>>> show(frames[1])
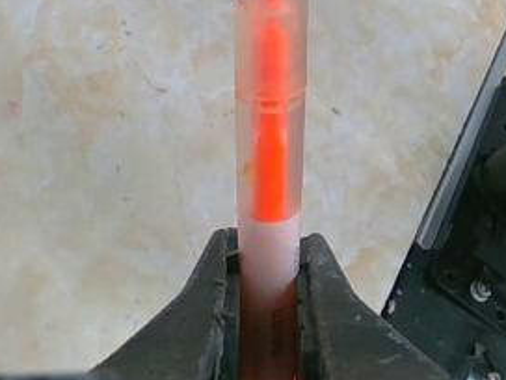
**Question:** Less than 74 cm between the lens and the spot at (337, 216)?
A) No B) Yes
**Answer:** B

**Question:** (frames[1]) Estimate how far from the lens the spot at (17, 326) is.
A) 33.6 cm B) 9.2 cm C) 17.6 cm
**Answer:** A

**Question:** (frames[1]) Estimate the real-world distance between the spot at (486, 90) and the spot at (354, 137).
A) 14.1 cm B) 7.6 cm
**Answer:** A

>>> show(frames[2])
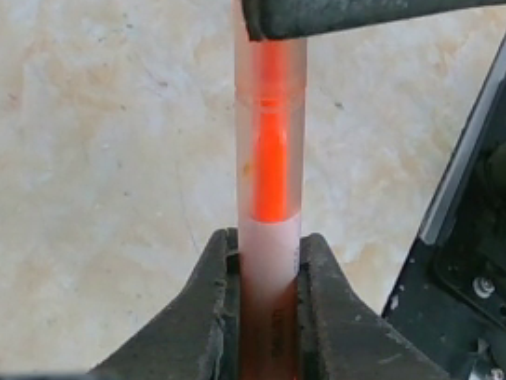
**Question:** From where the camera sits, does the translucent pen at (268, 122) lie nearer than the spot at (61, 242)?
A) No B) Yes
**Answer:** B

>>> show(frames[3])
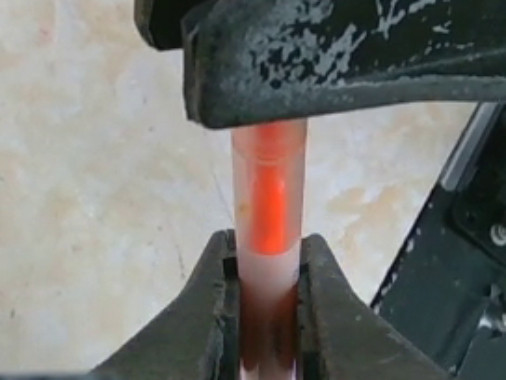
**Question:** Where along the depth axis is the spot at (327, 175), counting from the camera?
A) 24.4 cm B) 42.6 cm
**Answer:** B

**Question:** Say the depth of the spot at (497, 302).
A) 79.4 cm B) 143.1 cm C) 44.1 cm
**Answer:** C

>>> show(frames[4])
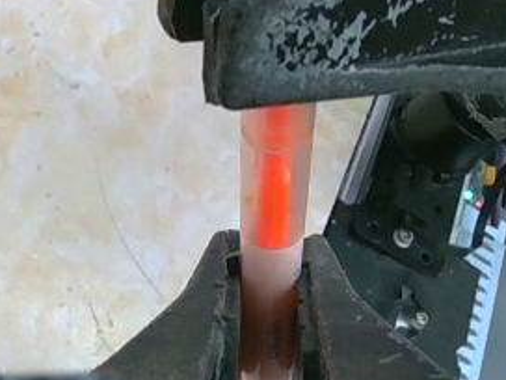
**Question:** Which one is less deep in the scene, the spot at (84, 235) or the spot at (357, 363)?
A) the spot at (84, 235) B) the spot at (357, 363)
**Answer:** B

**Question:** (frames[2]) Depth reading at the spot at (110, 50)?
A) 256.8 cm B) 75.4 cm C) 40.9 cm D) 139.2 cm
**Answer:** C

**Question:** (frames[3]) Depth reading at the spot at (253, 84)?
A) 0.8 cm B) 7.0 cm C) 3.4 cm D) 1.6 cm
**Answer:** B

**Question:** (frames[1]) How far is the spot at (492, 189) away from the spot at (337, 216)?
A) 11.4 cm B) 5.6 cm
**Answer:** A

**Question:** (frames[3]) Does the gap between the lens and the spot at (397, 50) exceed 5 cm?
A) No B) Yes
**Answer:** B

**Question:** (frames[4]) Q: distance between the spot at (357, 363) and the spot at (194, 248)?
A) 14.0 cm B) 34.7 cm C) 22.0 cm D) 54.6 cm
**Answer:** B

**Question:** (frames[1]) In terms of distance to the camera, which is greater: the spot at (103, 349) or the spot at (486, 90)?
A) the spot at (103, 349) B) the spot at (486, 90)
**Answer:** B

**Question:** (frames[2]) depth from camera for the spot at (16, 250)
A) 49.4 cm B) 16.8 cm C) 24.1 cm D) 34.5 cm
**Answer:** D

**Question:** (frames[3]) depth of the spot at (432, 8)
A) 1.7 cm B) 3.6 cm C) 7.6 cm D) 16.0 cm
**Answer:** C

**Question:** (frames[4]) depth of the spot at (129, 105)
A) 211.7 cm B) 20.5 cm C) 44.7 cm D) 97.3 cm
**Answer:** C

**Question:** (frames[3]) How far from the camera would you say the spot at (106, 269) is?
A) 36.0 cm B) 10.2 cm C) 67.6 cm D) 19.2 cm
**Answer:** A

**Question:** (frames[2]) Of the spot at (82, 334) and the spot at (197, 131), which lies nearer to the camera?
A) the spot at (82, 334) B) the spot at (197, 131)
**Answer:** A

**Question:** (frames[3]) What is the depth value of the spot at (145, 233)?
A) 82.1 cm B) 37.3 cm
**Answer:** B

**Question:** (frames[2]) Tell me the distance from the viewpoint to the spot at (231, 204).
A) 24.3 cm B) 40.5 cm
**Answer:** B

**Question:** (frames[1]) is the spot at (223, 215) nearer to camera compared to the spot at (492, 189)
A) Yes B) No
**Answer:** A

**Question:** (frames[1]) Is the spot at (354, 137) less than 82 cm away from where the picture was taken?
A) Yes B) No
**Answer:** A

